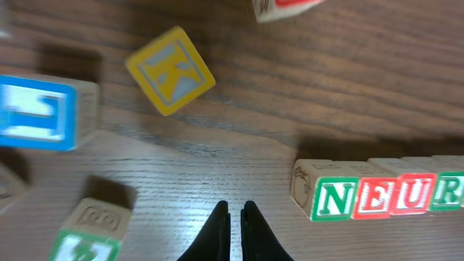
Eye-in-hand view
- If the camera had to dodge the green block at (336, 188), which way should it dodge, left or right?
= left
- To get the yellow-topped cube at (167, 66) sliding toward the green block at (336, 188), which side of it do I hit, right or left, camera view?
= left
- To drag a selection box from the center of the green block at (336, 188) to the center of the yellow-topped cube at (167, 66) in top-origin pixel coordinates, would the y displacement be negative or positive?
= negative
